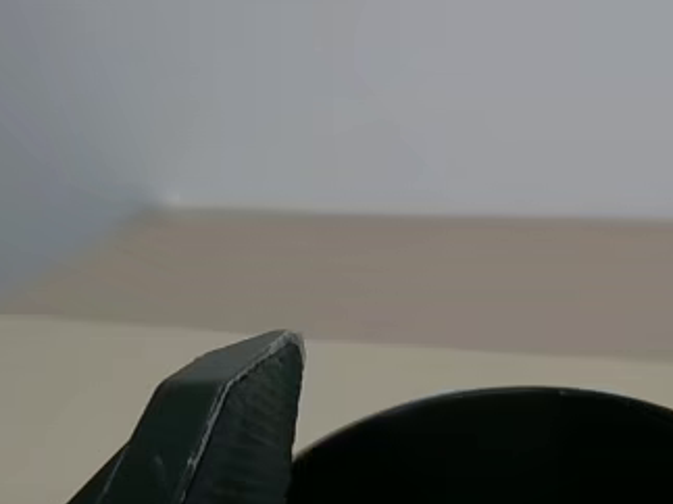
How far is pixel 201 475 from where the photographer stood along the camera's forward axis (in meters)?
0.069

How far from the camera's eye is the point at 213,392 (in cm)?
7.7

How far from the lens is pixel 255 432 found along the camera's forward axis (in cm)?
8.4

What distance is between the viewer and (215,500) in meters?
0.071
